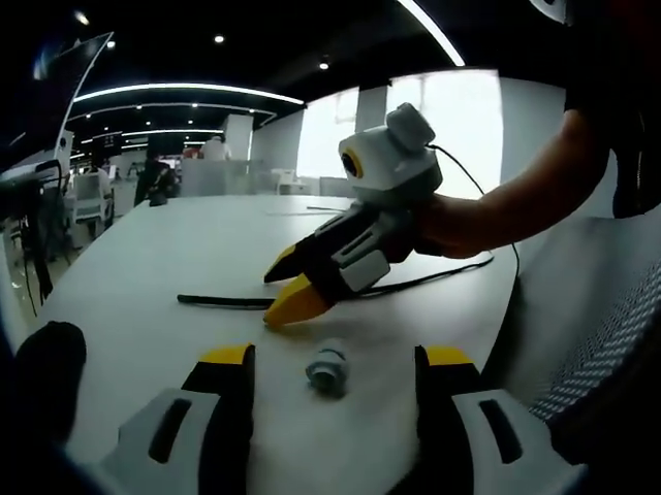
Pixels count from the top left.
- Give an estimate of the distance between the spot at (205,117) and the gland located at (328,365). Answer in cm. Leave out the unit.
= 746.4
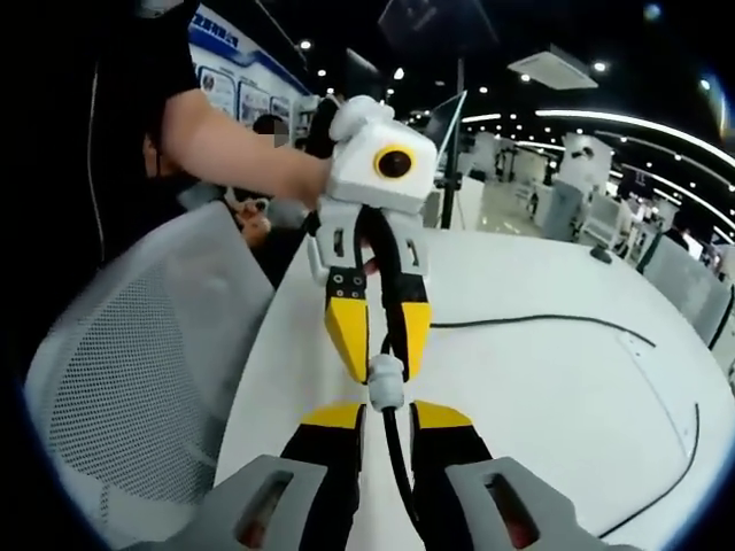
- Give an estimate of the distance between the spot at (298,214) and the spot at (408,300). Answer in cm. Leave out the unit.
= 139.1
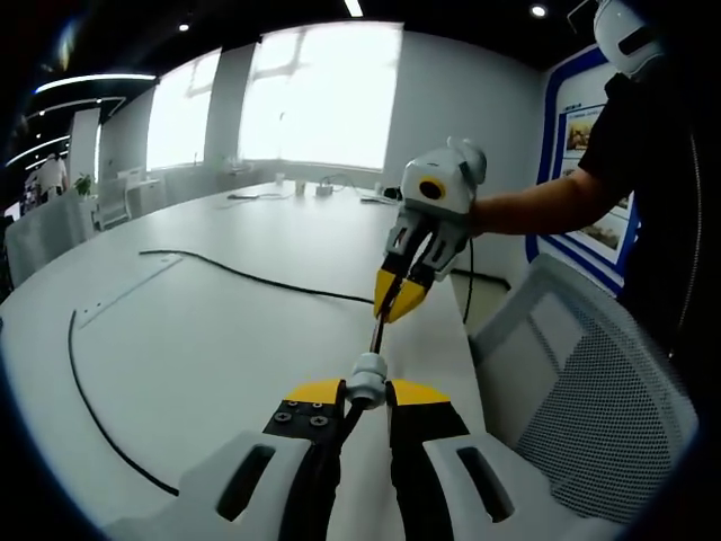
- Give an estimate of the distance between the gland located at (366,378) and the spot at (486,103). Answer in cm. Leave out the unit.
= 256.8
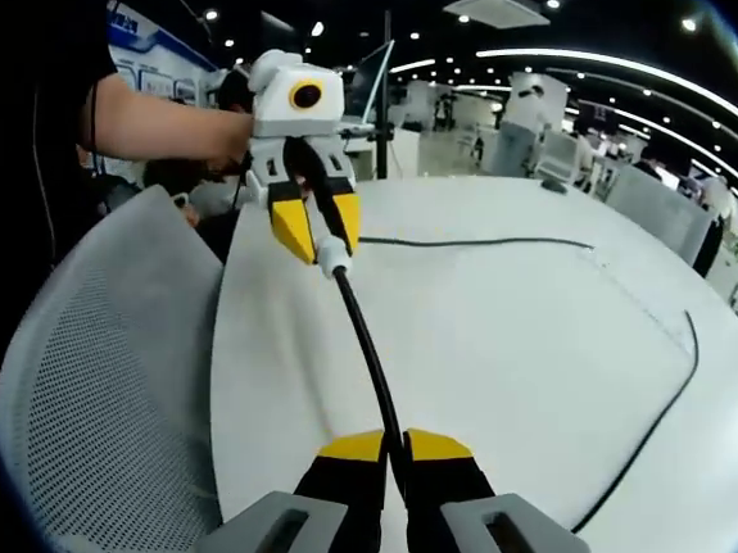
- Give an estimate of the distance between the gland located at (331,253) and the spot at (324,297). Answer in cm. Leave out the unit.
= 13.8
